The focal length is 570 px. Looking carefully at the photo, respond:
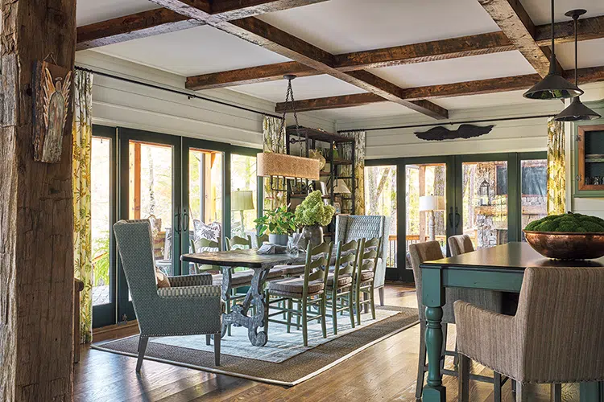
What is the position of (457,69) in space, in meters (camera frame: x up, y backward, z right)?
(1.39, -6.08, 1.64)

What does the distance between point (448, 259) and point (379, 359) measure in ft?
5.99

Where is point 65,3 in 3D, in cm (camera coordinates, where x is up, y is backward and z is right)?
(89, -260, -107)

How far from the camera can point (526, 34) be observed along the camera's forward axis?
4.33 metres

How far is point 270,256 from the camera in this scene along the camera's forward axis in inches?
197

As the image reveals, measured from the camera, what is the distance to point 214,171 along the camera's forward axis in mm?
7023

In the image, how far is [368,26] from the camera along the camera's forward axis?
4629mm

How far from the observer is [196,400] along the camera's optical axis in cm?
355

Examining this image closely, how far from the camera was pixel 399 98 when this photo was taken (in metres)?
6.98

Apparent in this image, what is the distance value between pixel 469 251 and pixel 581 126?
8.64 feet

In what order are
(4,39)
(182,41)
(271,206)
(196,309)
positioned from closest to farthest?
(4,39)
(196,309)
(182,41)
(271,206)

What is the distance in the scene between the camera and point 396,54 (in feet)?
17.0

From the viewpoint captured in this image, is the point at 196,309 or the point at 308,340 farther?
the point at 308,340

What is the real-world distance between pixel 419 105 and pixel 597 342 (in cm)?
567

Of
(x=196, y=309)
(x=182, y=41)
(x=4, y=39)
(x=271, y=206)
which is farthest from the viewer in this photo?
(x=271, y=206)

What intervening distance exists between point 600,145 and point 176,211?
15.1ft

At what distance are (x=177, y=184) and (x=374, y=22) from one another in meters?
2.99

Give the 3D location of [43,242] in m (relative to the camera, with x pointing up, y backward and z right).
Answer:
(-0.18, -2.51, -1.13)

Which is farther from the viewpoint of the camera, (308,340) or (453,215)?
(453,215)

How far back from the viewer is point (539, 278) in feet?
7.16

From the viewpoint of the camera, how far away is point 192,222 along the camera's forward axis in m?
6.67

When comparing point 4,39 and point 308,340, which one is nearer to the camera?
point 4,39

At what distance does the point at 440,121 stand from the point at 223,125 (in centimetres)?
350
